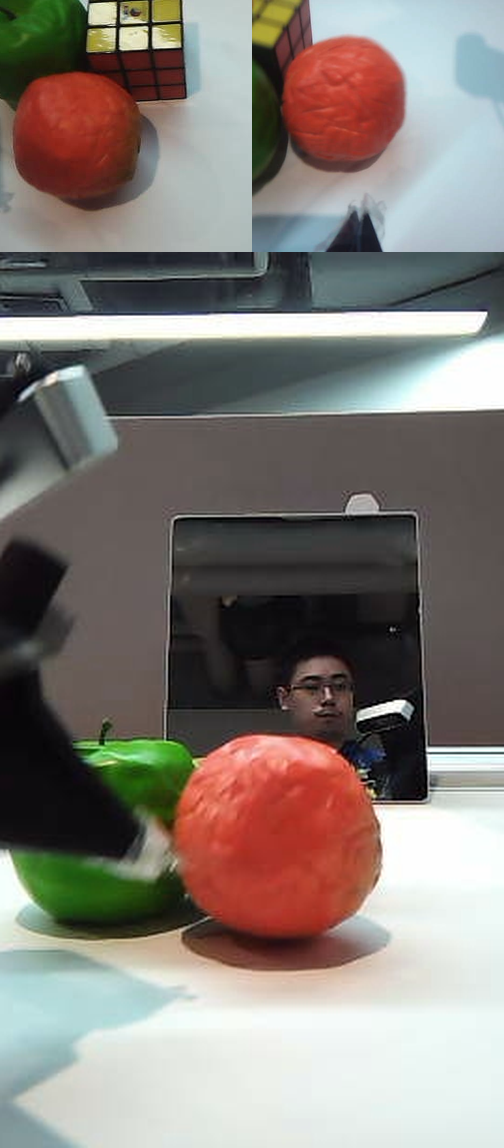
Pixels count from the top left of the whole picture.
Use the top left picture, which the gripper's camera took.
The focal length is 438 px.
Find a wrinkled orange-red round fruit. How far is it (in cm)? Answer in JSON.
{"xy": [76, 134], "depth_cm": 21.4}
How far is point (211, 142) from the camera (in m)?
0.286
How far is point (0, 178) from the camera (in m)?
0.286
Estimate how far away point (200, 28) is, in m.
0.323
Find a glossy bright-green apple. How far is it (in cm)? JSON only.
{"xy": [18, 32], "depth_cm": 24.4}
